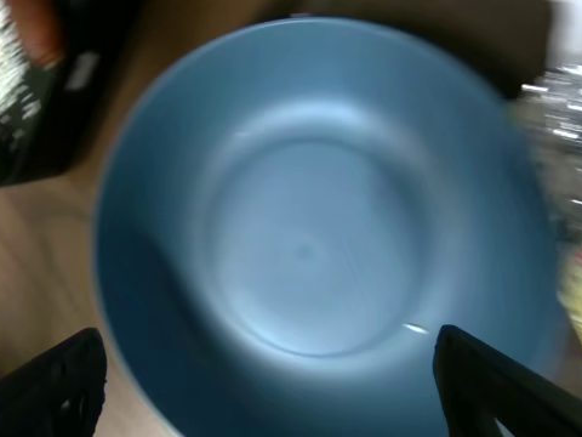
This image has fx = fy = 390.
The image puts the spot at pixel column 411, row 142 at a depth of 7.5 inches.
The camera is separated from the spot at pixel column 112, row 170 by 7.3 inches.
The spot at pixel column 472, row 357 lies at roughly 3.2 inches from the camera.
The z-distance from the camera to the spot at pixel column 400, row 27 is 7.6 inches.
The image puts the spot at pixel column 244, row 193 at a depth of 8.6 inches.
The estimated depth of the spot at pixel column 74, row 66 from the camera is 8.2 inches.
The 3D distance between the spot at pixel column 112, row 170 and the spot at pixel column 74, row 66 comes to 3.0 inches.
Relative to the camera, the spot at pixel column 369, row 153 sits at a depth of 7.9 inches.
